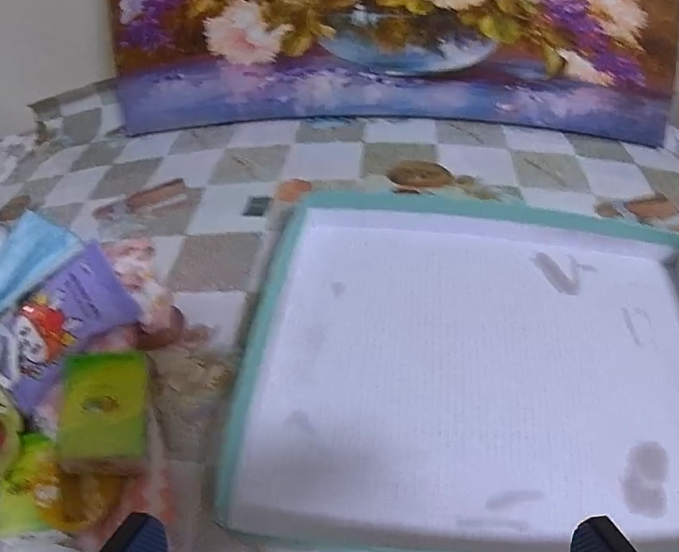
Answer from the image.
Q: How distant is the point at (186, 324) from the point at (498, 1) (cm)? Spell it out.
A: Thirty-nine centimetres
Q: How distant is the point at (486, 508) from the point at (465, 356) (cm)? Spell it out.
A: Nine centimetres
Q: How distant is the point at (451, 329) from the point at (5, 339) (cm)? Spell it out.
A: Twenty-seven centimetres
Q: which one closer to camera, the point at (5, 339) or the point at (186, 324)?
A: The point at (5, 339)
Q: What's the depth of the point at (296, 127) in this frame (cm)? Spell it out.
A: Forty-seven centimetres
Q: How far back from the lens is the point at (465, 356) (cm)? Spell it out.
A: Twenty-seven centimetres
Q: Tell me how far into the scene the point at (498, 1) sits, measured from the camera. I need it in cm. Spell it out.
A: Thirty-nine centimetres
